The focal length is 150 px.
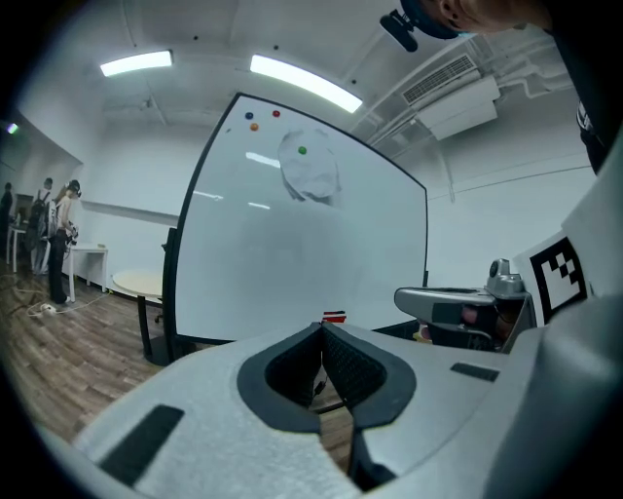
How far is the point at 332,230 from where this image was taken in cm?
54.1

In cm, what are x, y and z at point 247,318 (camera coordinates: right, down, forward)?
(-21.1, 21.4, 41.5)

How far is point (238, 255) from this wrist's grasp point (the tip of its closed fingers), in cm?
38.4

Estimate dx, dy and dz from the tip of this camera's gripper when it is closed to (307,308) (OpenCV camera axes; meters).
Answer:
(-0.036, 0.151, 0.384)

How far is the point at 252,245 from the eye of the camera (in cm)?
42.7

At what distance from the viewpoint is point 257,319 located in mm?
427

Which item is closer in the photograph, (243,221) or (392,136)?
(243,221)

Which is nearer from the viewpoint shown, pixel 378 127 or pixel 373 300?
pixel 373 300

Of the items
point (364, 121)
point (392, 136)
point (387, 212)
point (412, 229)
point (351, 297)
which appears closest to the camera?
point (351, 297)

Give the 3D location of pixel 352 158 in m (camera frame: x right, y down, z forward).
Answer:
(0.172, -0.416, 0.595)

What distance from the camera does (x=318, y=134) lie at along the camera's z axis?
1.663ft

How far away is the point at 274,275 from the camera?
0.453 meters

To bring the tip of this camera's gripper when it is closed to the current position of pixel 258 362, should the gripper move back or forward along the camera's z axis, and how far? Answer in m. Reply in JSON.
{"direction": "back", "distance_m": 0.053}

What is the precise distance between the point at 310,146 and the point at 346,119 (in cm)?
192.1

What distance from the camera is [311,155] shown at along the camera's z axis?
1.660ft

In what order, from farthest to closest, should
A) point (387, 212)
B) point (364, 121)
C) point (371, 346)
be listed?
1. point (364, 121)
2. point (387, 212)
3. point (371, 346)

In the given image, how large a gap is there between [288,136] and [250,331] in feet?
2.270

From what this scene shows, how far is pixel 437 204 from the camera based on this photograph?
1553 millimetres

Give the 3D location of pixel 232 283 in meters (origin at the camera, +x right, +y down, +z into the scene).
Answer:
(-0.247, 0.099, 0.400)

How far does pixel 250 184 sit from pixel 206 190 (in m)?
0.137

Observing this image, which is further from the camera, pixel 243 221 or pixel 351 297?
pixel 351 297

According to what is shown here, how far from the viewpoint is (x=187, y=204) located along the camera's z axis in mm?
346

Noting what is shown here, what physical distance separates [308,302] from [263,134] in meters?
0.630

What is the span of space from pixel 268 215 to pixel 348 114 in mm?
2183

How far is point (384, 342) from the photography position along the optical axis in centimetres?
7.2

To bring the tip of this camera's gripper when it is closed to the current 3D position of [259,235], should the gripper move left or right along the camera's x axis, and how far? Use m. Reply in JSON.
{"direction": "left", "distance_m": 0.179}

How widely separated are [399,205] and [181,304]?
102.1cm
